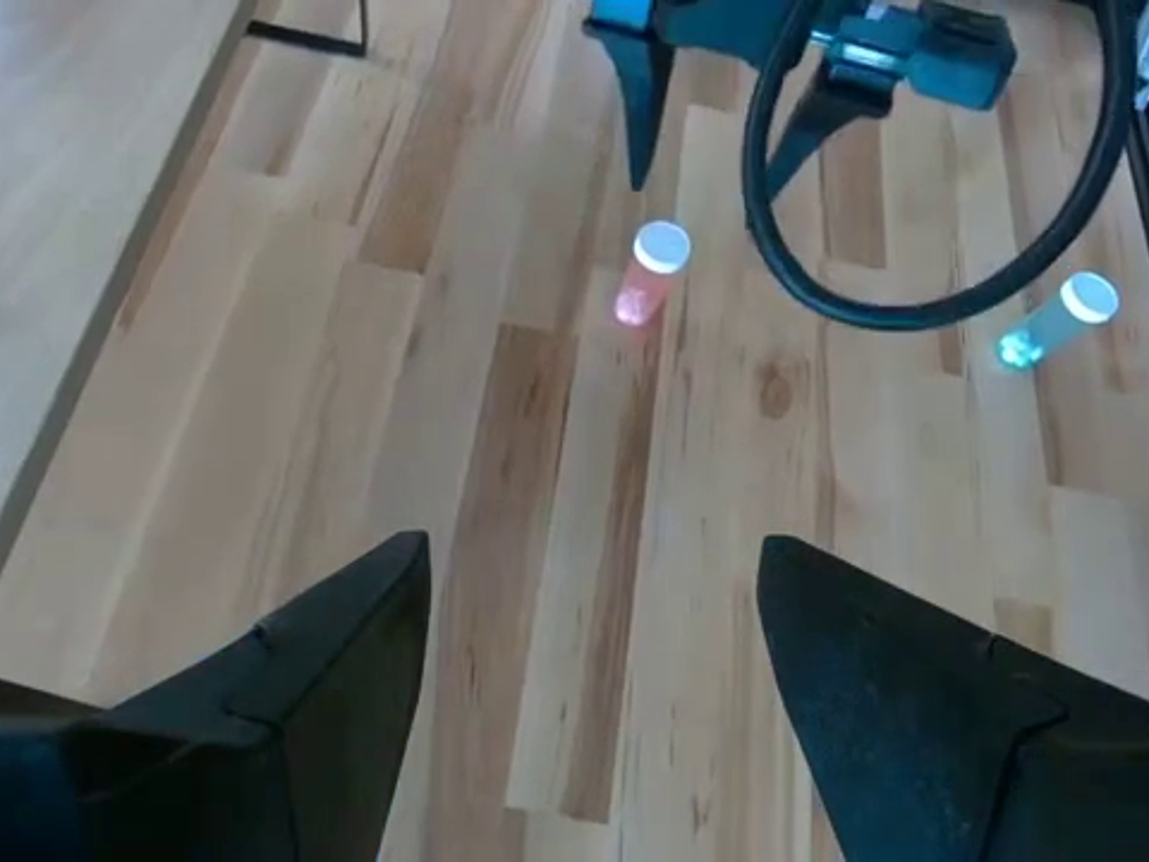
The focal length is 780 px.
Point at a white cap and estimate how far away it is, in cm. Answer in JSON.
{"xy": [1090, 298], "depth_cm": 39.7}
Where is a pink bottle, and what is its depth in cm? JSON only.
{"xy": [664, 250], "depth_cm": 37.3}
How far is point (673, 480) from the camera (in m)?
0.396
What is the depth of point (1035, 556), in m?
0.409
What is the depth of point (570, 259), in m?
0.437
